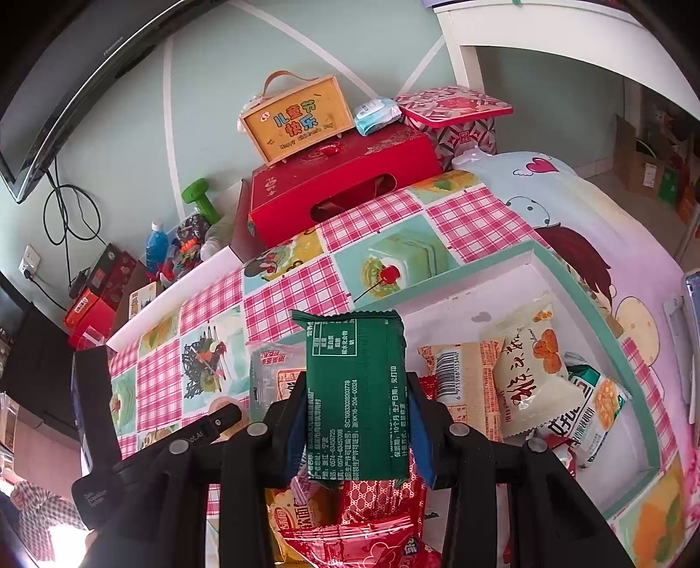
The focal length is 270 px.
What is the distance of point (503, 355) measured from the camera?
0.167m

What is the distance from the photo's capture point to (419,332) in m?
0.226

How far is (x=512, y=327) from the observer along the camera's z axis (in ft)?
0.560

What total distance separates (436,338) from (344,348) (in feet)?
0.431

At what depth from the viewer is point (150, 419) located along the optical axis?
27.9cm

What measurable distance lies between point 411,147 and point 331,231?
0.724ft

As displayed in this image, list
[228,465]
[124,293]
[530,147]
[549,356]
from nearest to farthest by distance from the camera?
[228,465] < [549,356] < [124,293] < [530,147]

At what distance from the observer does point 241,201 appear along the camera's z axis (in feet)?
1.606

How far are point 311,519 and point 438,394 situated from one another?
0.118 m

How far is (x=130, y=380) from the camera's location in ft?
1.082

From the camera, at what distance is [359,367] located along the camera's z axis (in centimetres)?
10.5

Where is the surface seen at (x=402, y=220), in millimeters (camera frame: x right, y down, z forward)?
(55, -103, 301)

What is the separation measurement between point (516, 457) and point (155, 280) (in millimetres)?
742

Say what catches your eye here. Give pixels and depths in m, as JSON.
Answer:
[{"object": "mint-edged shallow box", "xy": [582, 297], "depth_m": 0.158}, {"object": "long red gift box", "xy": [341, 188], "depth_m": 0.409}, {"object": "green rectangular snack packet", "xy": [357, 393], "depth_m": 0.100}]

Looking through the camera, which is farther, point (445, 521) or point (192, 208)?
point (192, 208)

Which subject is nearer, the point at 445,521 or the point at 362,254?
the point at 445,521

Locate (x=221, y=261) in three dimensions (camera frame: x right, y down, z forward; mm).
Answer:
(-210, -73, 380)

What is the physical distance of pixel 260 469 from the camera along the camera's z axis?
2.46 inches
